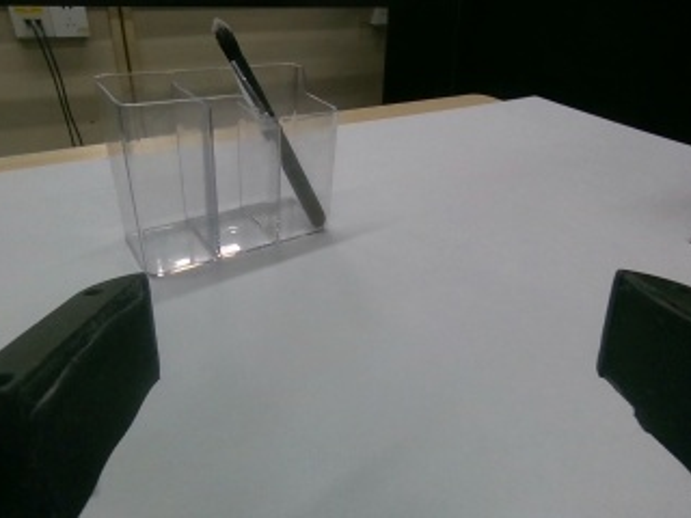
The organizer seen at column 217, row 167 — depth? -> Depth: 26 cm.
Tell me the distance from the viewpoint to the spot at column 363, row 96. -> Its depth is about 194 cm.
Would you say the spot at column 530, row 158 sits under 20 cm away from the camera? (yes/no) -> no
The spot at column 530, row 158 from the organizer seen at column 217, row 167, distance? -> Best guess: 35 cm.
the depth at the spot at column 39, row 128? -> Its depth is about 125 cm.
